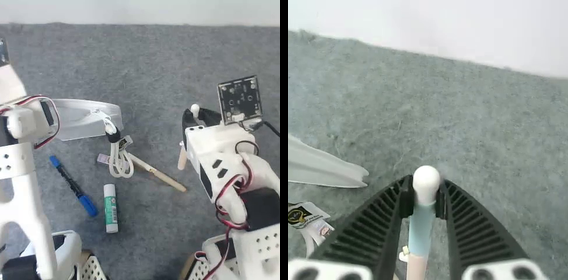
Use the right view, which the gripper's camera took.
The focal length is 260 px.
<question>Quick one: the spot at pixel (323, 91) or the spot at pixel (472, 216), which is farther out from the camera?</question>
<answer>spot at pixel (323, 91)</answer>
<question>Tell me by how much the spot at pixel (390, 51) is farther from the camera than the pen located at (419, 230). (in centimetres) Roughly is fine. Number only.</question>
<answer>38</answer>
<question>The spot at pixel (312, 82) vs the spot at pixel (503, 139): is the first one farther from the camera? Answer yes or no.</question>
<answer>Yes.</answer>
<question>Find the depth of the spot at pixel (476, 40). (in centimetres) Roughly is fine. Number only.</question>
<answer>46</answer>
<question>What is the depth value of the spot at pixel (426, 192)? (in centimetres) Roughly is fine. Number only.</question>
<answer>12</answer>
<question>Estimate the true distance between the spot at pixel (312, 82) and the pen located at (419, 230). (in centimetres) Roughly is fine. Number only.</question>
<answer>41</answer>
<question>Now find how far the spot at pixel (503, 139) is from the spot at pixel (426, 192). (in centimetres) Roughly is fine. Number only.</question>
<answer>27</answer>
